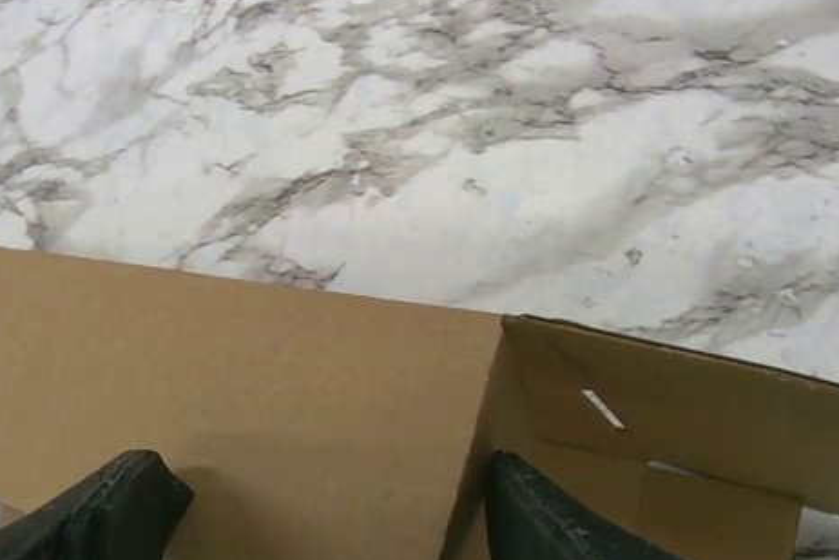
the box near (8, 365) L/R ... Left.
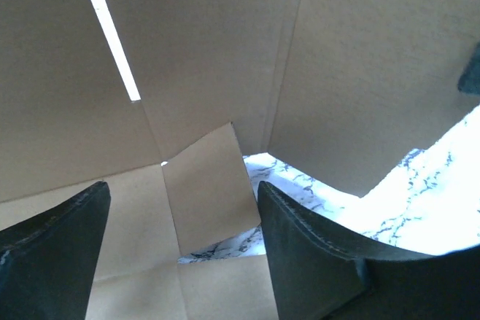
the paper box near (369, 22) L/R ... Right.
